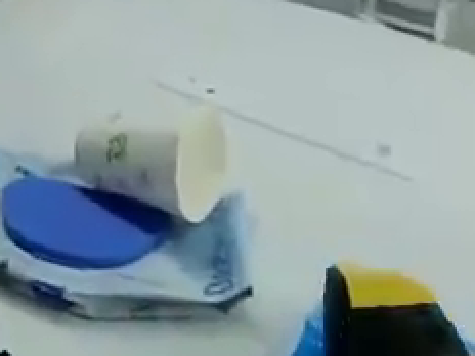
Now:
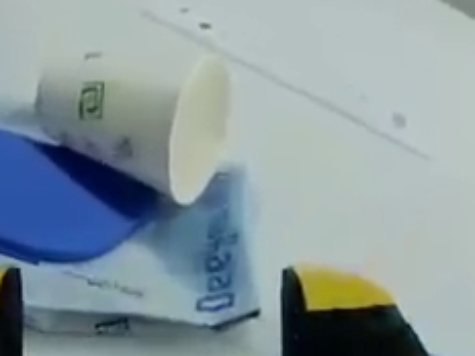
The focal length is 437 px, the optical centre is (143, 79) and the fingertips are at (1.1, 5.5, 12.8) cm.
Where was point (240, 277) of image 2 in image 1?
[237, 268]
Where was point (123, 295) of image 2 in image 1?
[149, 286]
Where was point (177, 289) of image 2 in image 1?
[189, 281]
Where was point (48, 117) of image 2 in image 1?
[84, 165]
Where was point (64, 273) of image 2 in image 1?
[105, 273]
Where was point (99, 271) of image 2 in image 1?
[131, 271]
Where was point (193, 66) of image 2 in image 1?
[190, 114]
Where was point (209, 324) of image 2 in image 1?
[215, 302]
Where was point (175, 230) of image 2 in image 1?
[188, 241]
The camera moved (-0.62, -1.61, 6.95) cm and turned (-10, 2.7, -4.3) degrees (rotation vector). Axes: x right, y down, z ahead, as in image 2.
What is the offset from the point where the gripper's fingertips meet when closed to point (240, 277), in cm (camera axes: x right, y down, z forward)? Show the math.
Match in image 1: (237, 268)
Lens distortion: significant, but it mostly cancels in the depth
Without the rotation = (237, 268) rotated by (10, -2.7, 4.3) degrees = (200, 187)
Parallax in y = 187 - 277 = -90 px
Pixels from centre = 187 - 79 = 108 px
Depth = (focal length · move down - pixels from centre · move ahead) / parallax = (437 · (-1.61) - 108 · 6.95) / (-90) = (-703.57 - 750.6) / (-90) = -1454.17 / (-90) = 16.2 cm
Right of the camera ≈ 3.9 cm
Down from the camera ≈ 8.1 cm
From the fingertips = (right, down, depth) - fingertips = (3.9, 8.1, 16.2) - (1.1, 5.5, 12.8) = (2.8, 2.6, 3.4) cm
Is that point where the fingertips would close? no
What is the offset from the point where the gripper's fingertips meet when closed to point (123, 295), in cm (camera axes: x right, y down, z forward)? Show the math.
Match in image 1: (149, 286)
Lens distortion: significant, but it mostly cancels in the depth
Without the rotation = (149, 286) rotated by (10, -2.7, 4.3) degrees = (117, 198)
Parallax in y = 198 - 295 = -97 px
Pixels from centre = 198 - 79 = 119 px
Depth = (focal length · move down - pixels from centre · move ahead) / parallax = (437 · (-1.61) - 119 · 6.95) / (-97) = (-703.57 - 827.05) / (-97) = -1530.62 / (-97) = 15.8 cm
Right of the camera ≈ -0.8 cm
Down from the camera ≈ 8.6 cm
From the fingertips = (right, down, depth) - fingertips = (-0.8, 8.6, 15.8) - (1.1, 5.5, 12.8) = (-1.9, 3.1, 3.0) cm
Is that point where the fingertips would close? no
